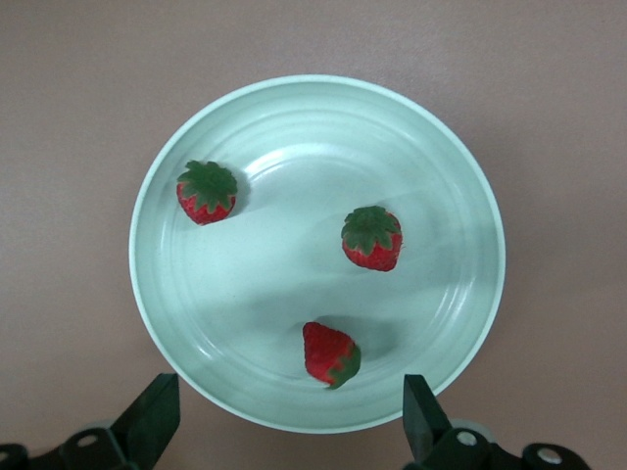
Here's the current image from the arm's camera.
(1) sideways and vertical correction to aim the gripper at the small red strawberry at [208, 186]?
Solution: About 4.4 centimetres to the left and 8.6 centimetres up.
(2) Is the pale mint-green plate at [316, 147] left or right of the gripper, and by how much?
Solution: It comes to 1.0 centimetres to the right.
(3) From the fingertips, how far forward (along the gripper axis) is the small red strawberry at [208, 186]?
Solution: Looks like 3.2 centimetres.
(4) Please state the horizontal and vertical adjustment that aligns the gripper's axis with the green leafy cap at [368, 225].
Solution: To line the gripper up with the green leafy cap at [368, 225] in its own frame, it should move 3.7 centimetres to the right and 6.6 centimetres up.
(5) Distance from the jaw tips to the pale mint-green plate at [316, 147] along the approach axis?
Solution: 5.0 centimetres or so.
